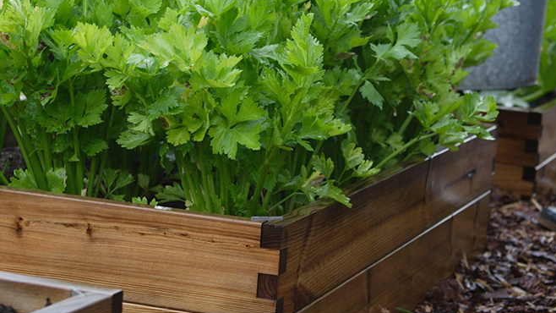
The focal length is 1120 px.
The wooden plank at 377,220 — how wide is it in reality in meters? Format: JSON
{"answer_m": 0.12}
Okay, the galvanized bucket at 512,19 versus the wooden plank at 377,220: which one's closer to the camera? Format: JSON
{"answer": "wooden plank"}
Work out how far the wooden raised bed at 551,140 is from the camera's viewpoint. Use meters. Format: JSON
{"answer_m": 2.79}
